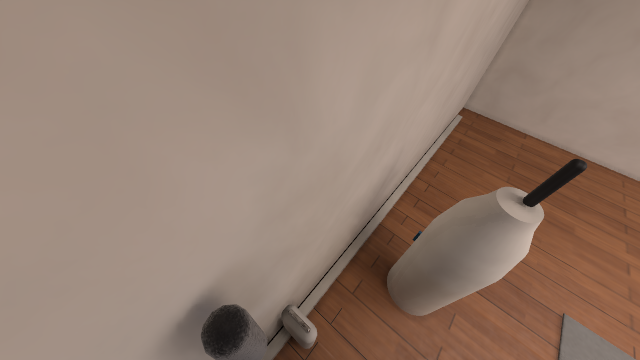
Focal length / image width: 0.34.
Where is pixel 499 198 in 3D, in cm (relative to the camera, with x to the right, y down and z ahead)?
(66.4, 6.8, 86.5)

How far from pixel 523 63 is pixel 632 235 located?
1944 millimetres

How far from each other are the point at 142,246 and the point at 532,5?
11.859 ft

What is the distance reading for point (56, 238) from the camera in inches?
8.51

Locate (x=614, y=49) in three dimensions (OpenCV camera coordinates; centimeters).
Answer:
(273.0, -121.0, 216.8)

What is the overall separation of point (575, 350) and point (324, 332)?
1.583 meters

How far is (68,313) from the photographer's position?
267mm

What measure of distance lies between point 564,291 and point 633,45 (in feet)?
7.504

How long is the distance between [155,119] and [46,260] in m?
0.166

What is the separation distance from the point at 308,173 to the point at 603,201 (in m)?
3.345

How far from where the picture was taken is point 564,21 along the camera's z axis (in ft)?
7.434

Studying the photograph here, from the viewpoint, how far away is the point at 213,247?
41.9 centimetres

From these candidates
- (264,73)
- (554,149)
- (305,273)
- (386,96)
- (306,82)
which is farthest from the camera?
(554,149)

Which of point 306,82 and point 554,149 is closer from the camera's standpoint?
point 306,82

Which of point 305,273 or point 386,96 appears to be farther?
point 305,273

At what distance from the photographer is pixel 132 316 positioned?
1.158 feet

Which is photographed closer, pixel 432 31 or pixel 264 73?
pixel 264 73

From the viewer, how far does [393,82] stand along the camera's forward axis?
66.7 cm

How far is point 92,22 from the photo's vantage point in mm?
161

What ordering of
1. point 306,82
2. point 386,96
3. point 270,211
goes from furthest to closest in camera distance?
point 386,96 → point 270,211 → point 306,82

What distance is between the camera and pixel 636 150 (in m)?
2.432

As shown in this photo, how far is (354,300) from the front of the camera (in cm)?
157.5

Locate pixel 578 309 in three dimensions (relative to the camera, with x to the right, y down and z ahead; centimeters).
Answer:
(181.5, 90.9, 164.2)
